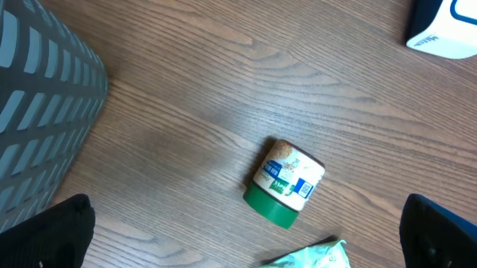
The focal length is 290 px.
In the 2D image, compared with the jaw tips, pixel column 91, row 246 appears lower.
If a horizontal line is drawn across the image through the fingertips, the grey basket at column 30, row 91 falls above it.
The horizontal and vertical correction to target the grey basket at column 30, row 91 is 11.3 cm left and 1.2 cm up.
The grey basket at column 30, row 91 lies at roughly 15.9 cm from the camera.
